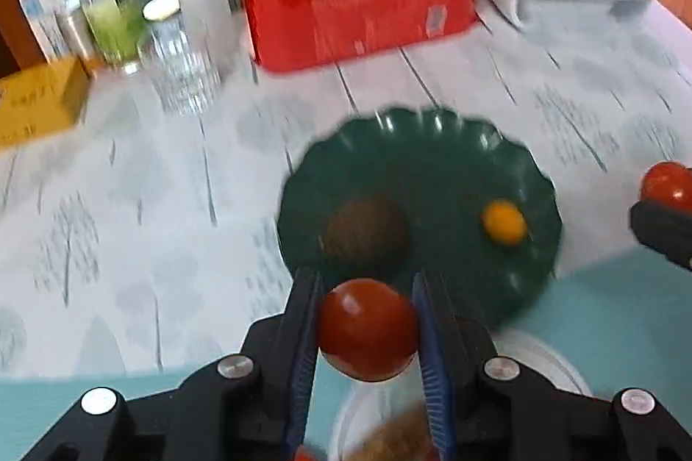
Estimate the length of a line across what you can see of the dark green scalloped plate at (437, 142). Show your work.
True size ~ 24.4 cm
Edge pixels: (290, 175), (559, 239)
Size in pixels = sqrt((559 - 290)**2 + (239 - 175)**2) = 277 px
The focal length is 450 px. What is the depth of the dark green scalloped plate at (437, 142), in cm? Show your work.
Depth = focal length * true size / size in pixels = 450 * 24.4 / 277 = 39.6 cm
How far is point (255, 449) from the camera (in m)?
0.06
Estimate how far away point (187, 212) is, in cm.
41.3
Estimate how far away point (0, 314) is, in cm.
33.6
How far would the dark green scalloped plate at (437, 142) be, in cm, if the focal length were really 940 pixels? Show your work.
Depth = focal length * true size / size in pixels = 940 * 24.4 / 277 = 82.8 cm
